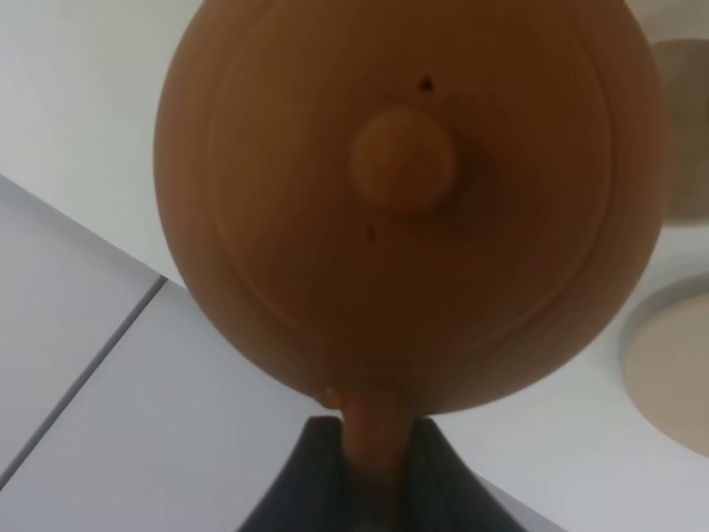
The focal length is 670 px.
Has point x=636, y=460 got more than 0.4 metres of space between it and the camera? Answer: no
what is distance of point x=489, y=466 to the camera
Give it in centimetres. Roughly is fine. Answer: 34 centimetres
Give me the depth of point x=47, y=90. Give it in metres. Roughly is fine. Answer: 0.26 metres
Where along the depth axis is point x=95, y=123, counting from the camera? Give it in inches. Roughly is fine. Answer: 10 inches
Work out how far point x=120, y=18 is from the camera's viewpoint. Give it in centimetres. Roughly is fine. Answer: 22 centimetres
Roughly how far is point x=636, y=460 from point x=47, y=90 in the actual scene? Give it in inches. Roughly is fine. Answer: 11 inches
